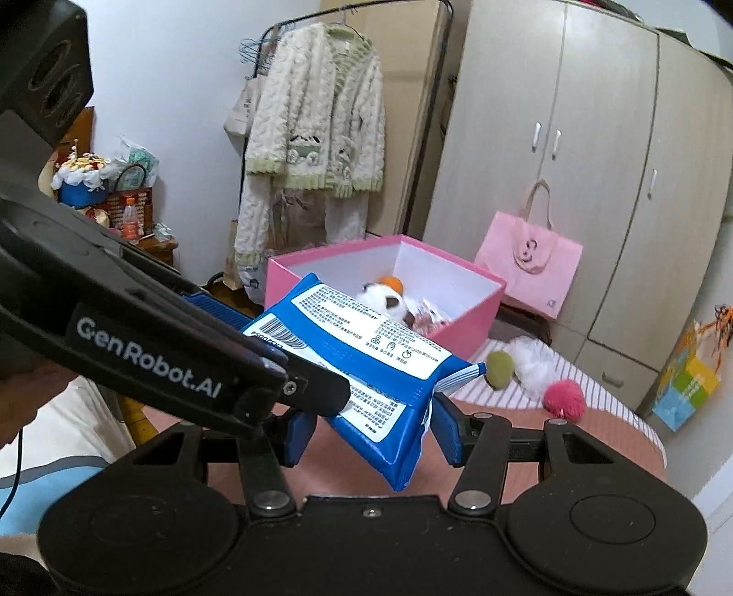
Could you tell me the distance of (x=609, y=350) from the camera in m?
1.005

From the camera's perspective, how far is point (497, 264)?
1.012 metres

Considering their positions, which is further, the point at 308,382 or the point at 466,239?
the point at 466,239

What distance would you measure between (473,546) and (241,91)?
5.933ft

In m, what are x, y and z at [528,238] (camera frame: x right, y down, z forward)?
(0.499, -0.272, 0.975)

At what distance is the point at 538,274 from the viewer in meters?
0.951

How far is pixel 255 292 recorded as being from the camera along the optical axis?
4.893 ft

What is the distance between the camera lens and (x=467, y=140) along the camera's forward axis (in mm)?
1032

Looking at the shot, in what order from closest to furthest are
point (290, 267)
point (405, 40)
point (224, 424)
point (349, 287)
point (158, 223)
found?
1. point (224, 424)
2. point (290, 267)
3. point (349, 287)
4. point (405, 40)
5. point (158, 223)

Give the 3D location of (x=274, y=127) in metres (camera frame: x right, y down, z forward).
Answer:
(-0.304, -0.624, 0.924)

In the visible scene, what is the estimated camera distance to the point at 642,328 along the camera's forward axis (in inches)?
36.07

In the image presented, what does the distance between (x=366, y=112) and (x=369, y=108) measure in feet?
0.057

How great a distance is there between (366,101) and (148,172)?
924 millimetres

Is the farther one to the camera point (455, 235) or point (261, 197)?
point (455, 235)

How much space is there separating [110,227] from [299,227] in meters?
0.920

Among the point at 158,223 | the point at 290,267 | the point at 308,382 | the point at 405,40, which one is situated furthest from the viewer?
the point at 158,223

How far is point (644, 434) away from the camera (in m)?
0.386

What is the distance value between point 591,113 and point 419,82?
68.1 centimetres

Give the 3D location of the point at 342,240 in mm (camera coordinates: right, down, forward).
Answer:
(-120, -362, 1444)

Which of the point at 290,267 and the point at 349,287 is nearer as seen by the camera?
the point at 290,267

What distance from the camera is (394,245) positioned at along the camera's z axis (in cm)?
57.6

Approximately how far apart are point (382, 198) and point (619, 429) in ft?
4.147

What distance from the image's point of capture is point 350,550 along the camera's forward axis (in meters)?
0.045
